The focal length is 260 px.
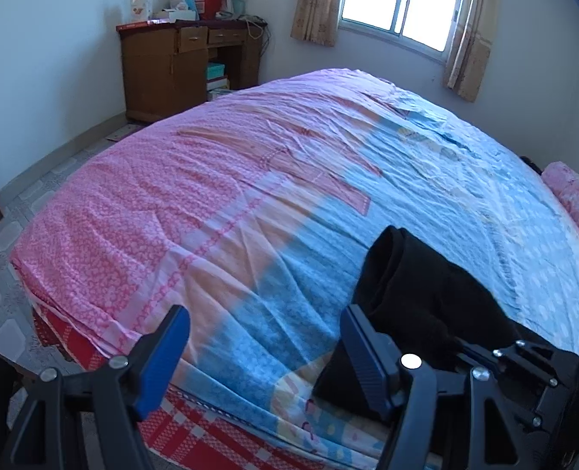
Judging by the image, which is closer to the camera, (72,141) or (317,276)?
(317,276)

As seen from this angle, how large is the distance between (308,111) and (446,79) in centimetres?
200.4

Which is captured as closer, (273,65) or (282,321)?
(282,321)

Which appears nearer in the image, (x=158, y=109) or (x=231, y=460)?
(x=231, y=460)

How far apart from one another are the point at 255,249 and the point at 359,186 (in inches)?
7.43

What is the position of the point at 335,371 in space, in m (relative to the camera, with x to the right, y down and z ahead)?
(0.029, 0.081, 0.140)

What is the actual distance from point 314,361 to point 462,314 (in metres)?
0.13

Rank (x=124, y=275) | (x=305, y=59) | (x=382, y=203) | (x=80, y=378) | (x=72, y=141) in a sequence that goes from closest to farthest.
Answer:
(x=80, y=378), (x=124, y=275), (x=382, y=203), (x=72, y=141), (x=305, y=59)

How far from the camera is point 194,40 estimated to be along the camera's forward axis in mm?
1279

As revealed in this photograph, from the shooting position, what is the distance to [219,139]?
33.3 cm

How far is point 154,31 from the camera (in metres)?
1.12

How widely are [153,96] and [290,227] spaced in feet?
6.00

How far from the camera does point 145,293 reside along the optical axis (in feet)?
0.54

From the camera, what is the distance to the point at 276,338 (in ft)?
0.56

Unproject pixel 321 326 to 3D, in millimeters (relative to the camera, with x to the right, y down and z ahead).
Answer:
(24, 66, 180)

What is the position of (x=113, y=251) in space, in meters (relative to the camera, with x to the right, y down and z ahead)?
(-0.145, 0.013, 0.182)

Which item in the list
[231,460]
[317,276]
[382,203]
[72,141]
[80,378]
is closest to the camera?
[80,378]

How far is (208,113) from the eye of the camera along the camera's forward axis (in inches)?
16.39

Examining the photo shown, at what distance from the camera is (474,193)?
46.0 cm

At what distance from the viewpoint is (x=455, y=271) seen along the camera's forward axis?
0.20 meters

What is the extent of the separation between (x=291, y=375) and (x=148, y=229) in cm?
16.6

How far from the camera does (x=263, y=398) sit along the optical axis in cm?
13.1

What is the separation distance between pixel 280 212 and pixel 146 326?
162mm
